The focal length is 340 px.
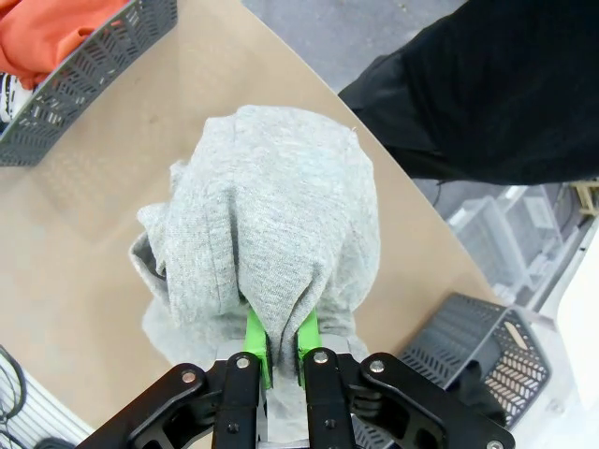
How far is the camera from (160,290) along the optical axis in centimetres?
14.7

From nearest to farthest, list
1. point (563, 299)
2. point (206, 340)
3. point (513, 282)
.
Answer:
point (206, 340), point (563, 299), point (513, 282)

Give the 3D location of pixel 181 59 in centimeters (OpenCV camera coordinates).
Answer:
(-14.9, -21.8, 37.1)

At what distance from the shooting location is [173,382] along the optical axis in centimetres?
9.4

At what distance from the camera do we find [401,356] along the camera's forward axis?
46.7 centimetres

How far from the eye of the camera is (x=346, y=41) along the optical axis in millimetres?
1296

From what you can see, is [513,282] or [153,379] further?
[513,282]

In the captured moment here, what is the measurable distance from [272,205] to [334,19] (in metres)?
1.485

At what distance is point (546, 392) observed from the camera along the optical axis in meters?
1.218

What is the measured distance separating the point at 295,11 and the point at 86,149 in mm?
1240

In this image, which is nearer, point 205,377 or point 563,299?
point 205,377

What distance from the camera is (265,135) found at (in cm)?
15.3

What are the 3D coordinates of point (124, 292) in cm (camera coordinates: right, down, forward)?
(-22.1, 7.4, 38.6)

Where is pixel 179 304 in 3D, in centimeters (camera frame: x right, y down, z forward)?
(-4.6, 2.7, 12.2)

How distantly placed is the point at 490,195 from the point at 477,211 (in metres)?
0.234

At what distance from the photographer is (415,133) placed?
575mm

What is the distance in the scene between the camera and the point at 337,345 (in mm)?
119

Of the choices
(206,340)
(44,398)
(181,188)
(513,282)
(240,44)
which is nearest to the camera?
(181,188)

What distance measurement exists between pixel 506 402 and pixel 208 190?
1.935ft

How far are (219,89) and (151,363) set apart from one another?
36.5 centimetres

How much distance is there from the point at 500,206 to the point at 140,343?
159.6cm

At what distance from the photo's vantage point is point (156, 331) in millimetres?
210

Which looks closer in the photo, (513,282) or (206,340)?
(206,340)
